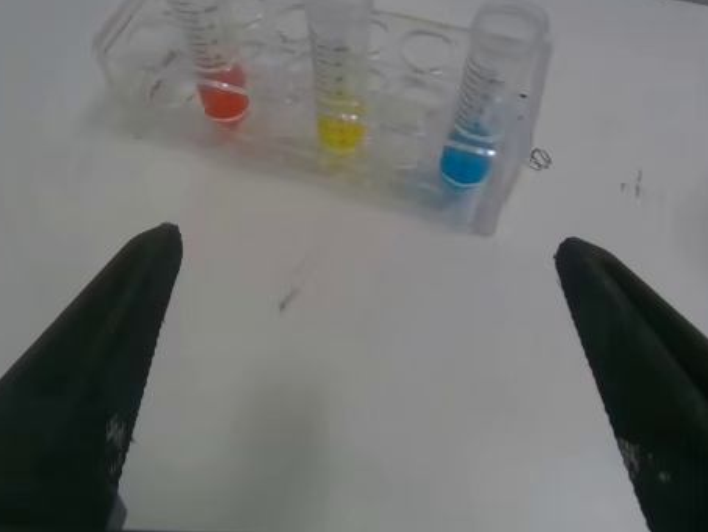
If I'm looking through this camera, how far away is point (455, 182)? [meters] Answer in JSON.
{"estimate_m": 0.288}
Guess how far point (322, 102) is from the lens. [meters] Answer in JSON.
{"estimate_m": 0.271}
Camera-to-point (647, 507) range? [meters] Answer in JSON.
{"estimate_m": 0.088}
Is point (250, 75) farther from the camera than point (529, 412), or is it the other way around? Answer in JSON.
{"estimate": "point (250, 75)"}
Is point (636, 196) out past 0.1 metres from the camera? Answer in JSON.
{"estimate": true}
What's the camera's distance to point (627, 130)? [meters] Answer in JSON.
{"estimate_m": 0.351}
